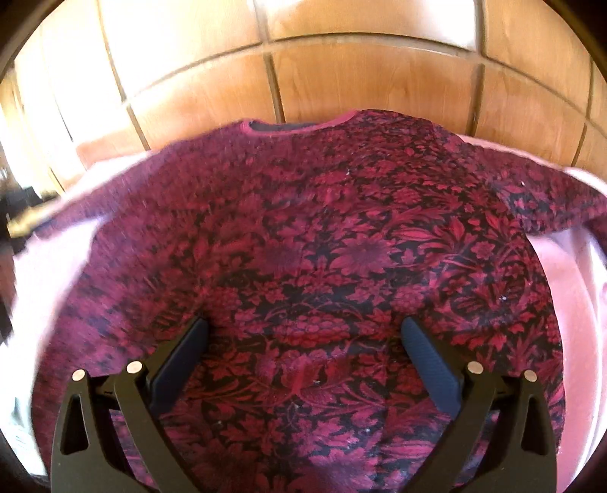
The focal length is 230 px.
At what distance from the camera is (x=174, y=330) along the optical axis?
105mm

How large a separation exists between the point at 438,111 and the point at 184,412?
0.52 m

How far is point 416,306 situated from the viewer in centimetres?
10.0

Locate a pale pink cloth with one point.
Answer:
(569, 273)

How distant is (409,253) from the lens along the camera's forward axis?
114 mm

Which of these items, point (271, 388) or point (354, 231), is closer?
point (271, 388)

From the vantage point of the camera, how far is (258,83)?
1.139 feet

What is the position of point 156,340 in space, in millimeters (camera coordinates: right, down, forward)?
(-78, 44, 100)

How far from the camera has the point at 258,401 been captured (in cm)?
8.0

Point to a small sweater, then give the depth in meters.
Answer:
(342, 247), 0.123 meters

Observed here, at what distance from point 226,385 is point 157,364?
0.03 metres

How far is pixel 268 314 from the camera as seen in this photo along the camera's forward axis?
0.10 meters

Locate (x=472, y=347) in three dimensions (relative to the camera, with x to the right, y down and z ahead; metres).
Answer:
(0.075, 0.040, 0.078)

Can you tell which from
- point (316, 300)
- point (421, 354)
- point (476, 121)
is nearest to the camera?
point (421, 354)

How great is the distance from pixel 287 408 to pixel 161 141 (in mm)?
613

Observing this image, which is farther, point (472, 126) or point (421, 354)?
point (472, 126)

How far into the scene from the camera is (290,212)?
0.15m

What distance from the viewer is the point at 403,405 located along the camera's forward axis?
0.236 ft

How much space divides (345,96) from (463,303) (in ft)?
1.32
